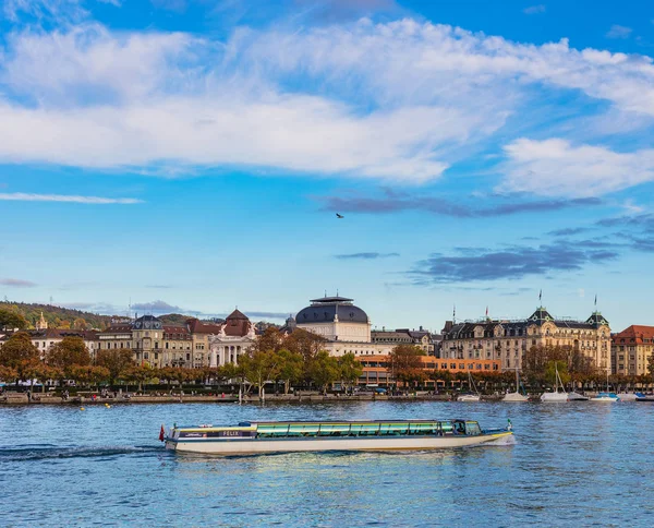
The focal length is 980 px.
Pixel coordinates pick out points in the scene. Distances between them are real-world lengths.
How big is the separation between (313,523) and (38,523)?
1645cm

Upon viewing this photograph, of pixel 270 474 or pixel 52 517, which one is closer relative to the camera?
pixel 52 517

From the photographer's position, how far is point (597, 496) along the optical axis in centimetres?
7012

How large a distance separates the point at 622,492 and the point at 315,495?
22838 mm

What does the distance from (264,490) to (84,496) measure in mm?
12466

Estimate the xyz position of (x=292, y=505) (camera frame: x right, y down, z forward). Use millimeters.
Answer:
(-2272, 15974, 65125)

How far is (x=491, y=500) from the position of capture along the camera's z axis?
68.4 meters

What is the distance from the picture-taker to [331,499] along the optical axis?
67625 mm

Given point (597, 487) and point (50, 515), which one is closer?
point (50, 515)

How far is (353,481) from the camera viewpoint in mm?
74562

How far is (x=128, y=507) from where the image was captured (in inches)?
2515

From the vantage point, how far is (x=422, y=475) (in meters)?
78.4

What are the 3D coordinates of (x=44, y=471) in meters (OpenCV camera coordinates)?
(-22.50, 16.52, 78.31)

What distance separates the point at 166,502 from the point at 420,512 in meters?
16.9

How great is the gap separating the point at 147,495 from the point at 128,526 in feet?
31.6

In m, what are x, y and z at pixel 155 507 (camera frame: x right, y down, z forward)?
(-11.17, 15.86, 64.06)

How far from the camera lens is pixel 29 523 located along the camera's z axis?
5881 cm

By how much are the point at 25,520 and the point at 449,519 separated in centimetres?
2597

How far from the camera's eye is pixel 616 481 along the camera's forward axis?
255ft

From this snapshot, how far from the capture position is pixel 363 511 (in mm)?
63750
